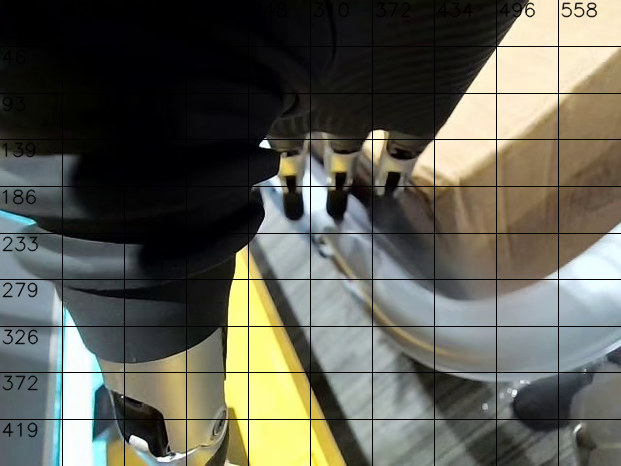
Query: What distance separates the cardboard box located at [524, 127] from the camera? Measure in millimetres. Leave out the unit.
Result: 124
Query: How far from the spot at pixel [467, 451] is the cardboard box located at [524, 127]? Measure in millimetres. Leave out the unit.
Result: 530
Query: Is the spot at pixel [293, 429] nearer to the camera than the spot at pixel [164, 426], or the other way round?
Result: spot at pixel [164, 426]
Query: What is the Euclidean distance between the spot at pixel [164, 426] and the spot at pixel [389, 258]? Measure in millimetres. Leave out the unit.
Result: 116
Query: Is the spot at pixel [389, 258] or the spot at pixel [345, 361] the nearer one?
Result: spot at pixel [389, 258]
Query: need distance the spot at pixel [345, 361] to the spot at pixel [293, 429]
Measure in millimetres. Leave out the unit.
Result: 212
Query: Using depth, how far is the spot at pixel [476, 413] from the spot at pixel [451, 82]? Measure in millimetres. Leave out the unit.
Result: 561
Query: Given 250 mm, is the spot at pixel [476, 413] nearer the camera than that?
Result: No
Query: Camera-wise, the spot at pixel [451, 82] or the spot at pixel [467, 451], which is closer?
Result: spot at pixel [451, 82]
